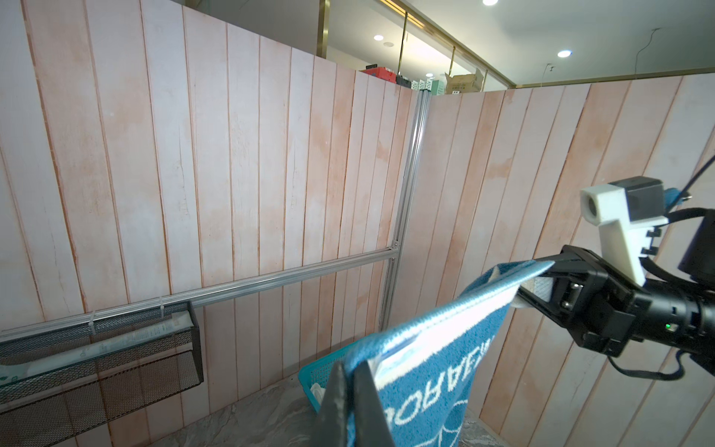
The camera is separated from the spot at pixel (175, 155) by 53cm.
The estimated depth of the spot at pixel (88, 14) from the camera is 41cm.
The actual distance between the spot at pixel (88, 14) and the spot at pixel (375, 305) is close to 109cm.
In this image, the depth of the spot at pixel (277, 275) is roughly 75cm.
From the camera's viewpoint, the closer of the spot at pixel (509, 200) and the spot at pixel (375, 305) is the spot at pixel (509, 200).
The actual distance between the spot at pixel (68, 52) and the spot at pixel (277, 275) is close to 57cm.
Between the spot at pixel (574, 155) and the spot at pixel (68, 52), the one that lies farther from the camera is the spot at pixel (574, 155).
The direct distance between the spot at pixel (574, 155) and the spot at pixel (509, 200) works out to 17cm.
